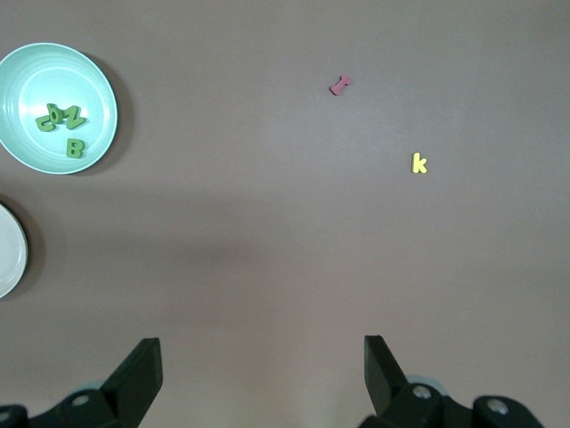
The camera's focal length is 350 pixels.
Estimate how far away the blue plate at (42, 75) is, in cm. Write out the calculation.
Real span ≈ 19.7 cm
Edge pixels: (58, 45), (58, 173)
Apparent span = 173 - 45 = 128 px
Distance = focal length × real span / apparent span = 350 × 19.7 / 128 = 53.9 cm
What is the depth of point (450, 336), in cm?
63.5
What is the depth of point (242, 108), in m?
0.566
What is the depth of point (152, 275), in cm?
60.9
